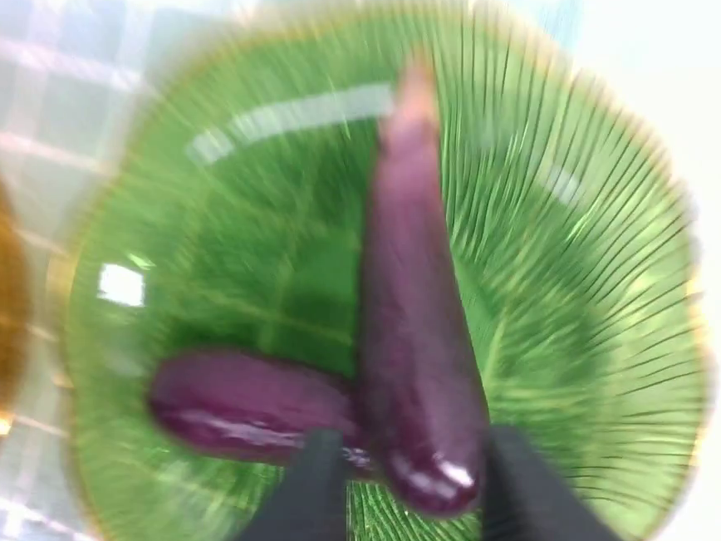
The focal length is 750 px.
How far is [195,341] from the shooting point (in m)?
0.30

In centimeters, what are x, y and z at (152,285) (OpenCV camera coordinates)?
(-8.1, 0.6, 29.7)

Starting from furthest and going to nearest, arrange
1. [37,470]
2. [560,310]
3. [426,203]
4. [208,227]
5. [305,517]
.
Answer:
[37,470], [208,227], [560,310], [426,203], [305,517]

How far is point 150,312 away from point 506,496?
0.23 m

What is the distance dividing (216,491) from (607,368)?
15.6 cm

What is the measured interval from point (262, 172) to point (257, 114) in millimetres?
23

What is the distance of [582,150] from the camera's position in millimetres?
251

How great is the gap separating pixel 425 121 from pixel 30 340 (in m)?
0.20

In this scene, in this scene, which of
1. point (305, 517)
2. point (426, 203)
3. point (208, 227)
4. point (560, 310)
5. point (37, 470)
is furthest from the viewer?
point (37, 470)

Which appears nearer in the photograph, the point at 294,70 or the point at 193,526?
the point at 294,70

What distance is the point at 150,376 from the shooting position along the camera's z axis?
269 mm

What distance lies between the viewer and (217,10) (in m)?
0.30

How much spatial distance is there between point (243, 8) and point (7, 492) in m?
0.23

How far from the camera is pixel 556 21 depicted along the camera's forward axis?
26.1cm

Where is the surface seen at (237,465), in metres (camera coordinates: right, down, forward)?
(-0.048, 0.077, 0.297)

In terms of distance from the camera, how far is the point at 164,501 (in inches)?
11.43

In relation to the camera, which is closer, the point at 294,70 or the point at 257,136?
the point at 294,70

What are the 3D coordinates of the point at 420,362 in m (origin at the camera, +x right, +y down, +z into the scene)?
(0.018, 0.027, 0.219)

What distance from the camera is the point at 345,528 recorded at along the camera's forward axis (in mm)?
107

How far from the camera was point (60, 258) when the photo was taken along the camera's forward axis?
321 mm

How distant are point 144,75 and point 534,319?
0.597 ft

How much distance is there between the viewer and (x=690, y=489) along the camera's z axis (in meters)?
0.26

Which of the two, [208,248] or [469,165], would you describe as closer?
[469,165]
